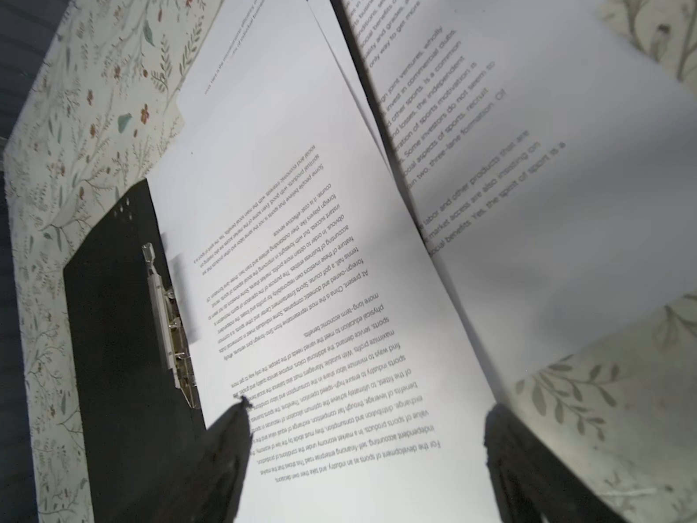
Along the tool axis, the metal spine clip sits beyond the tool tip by 11 cm.
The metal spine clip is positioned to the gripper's left.
